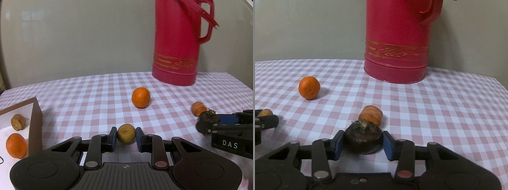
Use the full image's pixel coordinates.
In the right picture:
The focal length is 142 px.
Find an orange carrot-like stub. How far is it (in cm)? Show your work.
Position in the image: (371, 116)
Edges: (361, 111), (382, 118)
Size in the image = √((382 − 361)² + (118 − 111)²) = 22 px
Real size ≈ 2.8 cm
Depth = focal length × real size ÷ size in the image = 142 × 2.8 ÷ 22 = 18.1 cm
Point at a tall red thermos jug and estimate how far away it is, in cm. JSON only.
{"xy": [399, 28], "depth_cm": 22.3}
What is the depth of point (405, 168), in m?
0.061
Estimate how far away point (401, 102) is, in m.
0.229
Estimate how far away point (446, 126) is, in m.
0.181
